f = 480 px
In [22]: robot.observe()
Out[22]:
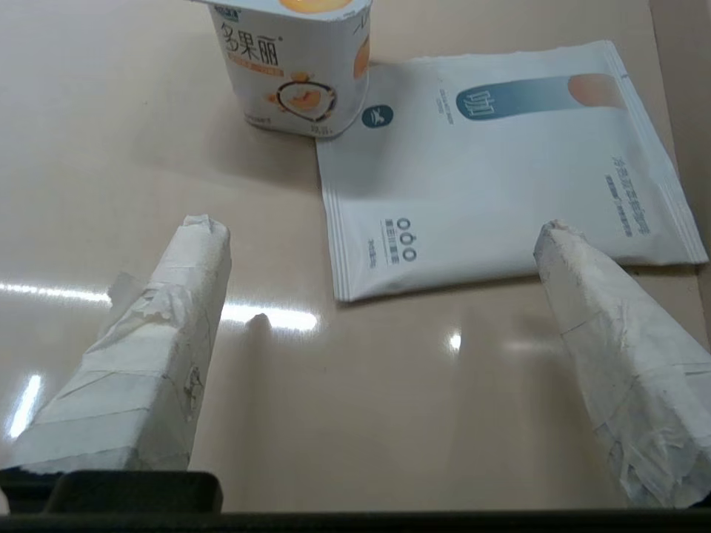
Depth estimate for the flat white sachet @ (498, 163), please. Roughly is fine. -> approximately 17 cm
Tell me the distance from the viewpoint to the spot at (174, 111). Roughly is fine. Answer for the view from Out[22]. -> approximately 19 cm
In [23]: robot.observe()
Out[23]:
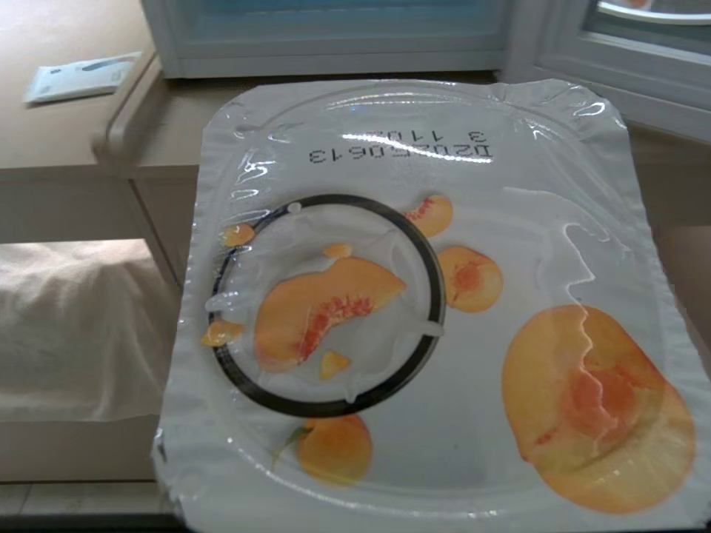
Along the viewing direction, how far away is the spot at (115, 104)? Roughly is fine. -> approximately 46 cm
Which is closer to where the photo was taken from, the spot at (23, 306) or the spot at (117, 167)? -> the spot at (117, 167)
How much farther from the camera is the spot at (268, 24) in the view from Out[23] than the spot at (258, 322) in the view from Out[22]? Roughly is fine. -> 35 cm
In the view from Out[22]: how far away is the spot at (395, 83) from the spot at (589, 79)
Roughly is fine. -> approximately 7 cm
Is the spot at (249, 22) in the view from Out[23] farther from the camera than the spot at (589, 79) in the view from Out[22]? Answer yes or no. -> yes
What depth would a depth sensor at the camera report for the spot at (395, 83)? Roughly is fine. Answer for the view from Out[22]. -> approximately 19 cm
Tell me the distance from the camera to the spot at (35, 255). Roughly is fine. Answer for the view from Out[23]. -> approximately 77 cm
